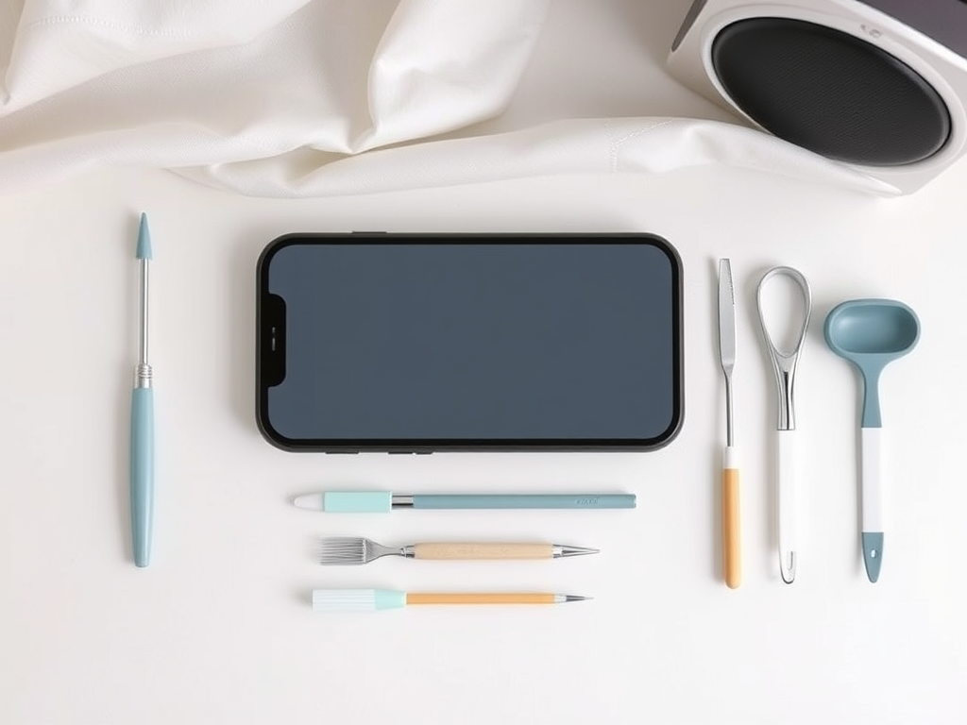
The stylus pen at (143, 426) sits 53.0 cm from the camera.
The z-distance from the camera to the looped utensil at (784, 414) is 53.0 cm.
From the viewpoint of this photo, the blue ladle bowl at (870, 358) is 52.9 cm away.
